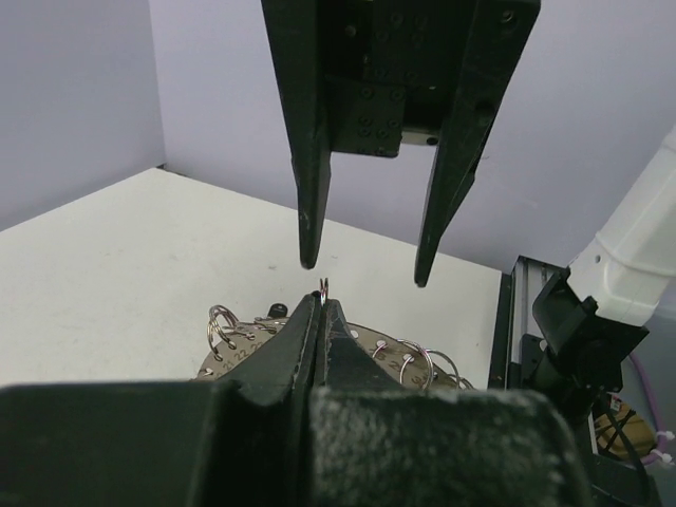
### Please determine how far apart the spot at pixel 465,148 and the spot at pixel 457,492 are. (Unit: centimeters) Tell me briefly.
16cm or so.

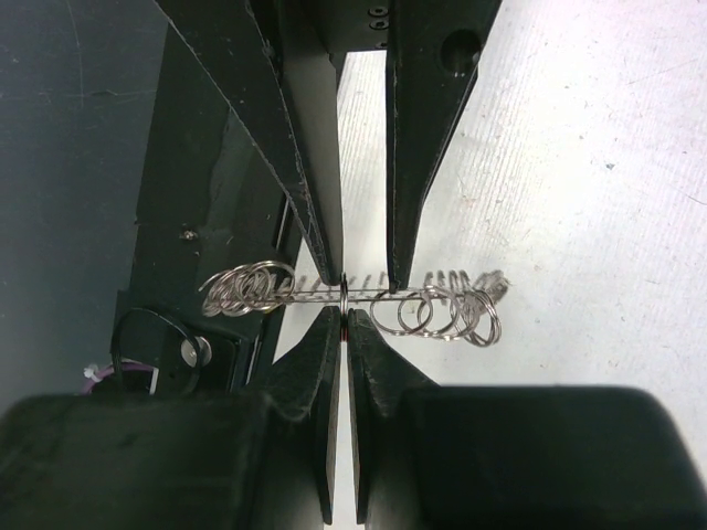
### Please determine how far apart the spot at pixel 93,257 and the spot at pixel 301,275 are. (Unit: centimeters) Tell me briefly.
21cm or so.

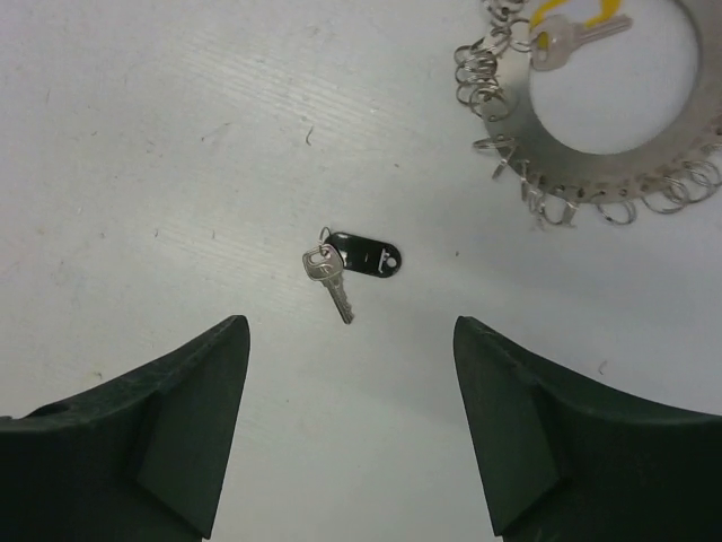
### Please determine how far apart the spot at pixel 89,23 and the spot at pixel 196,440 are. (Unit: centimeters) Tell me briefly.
27cm or so.

